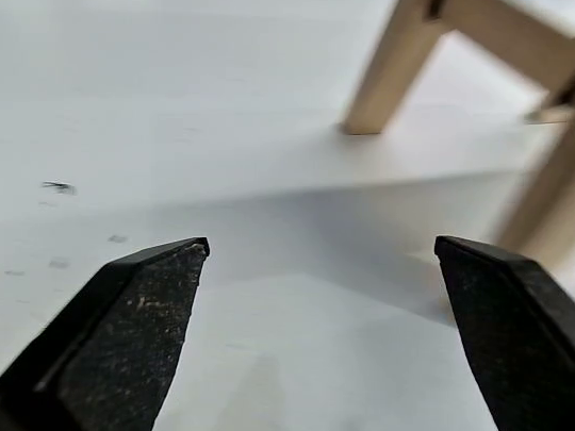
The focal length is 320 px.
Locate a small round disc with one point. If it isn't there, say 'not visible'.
not visible
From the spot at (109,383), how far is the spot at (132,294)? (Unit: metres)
0.016
